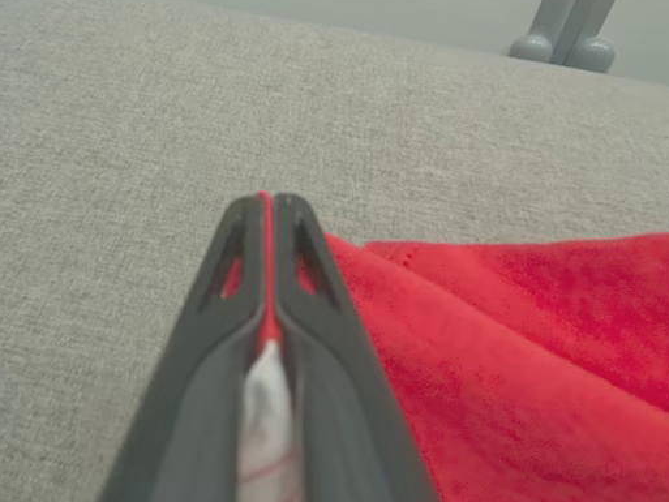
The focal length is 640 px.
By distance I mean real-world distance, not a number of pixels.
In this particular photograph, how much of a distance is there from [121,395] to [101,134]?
107mm

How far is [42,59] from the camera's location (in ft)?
0.841

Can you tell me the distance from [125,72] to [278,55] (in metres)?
0.074

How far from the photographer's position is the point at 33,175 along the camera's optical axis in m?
0.205

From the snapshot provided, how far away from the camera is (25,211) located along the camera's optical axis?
0.193 meters

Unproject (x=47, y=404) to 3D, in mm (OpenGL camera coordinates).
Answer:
(-71, -38, -155)

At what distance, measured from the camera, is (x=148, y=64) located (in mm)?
266

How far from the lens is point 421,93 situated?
0.947 feet

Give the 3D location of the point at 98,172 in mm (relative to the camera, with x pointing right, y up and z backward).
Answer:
(-81, 27, -211)

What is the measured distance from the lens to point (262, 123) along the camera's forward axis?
24.6 centimetres

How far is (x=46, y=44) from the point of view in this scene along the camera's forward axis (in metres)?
0.266

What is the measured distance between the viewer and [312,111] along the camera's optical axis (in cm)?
25.8

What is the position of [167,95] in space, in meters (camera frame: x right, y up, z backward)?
(-0.068, 0.063, -0.249)

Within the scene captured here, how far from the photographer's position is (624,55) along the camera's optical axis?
0.669 metres

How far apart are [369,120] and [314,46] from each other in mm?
72
